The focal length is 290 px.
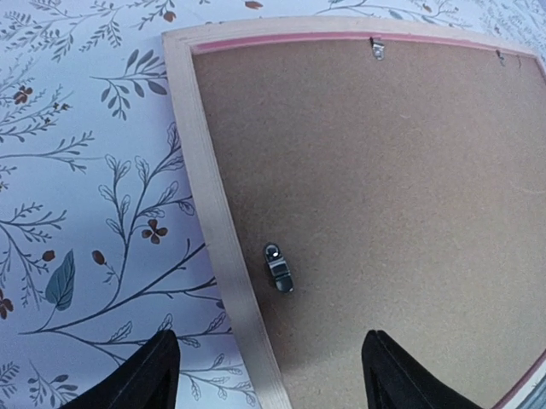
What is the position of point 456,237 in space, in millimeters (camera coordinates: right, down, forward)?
(118, 23, 157)

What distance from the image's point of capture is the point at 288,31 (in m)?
0.146

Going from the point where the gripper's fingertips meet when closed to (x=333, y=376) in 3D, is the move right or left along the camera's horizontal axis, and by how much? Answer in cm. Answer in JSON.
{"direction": "right", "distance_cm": 3.3}

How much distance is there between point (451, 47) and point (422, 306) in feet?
0.673

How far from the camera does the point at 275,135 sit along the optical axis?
143mm

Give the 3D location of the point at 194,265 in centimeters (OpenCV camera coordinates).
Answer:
(-3.7, 3.2, 13.7)

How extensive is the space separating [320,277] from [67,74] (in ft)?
0.612

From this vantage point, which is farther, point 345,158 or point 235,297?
point 345,158

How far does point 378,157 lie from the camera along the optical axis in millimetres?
153

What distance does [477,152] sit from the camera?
173 mm

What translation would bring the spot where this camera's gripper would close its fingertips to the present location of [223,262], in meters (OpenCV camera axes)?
(-0.020, -0.025, 0.028)

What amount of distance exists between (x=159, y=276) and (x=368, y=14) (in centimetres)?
23.2

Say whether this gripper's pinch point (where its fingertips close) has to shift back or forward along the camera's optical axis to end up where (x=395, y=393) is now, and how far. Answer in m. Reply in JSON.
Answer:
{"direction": "back", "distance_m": 0.028}

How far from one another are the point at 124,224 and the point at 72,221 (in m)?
0.031

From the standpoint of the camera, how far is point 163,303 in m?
0.130

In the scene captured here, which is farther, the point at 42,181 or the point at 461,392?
the point at 461,392

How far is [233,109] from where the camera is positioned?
0.141 metres

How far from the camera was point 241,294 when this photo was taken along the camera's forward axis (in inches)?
4.78

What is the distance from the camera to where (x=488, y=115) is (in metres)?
0.184

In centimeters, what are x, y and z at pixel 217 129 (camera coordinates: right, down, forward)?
(-2.6, -3.5, 13.8)

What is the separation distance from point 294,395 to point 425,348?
3.30 inches

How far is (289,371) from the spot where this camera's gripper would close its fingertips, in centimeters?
4.7

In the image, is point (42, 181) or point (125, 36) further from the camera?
point (125, 36)

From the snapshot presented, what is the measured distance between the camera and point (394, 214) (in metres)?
0.150

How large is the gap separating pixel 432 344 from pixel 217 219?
147mm
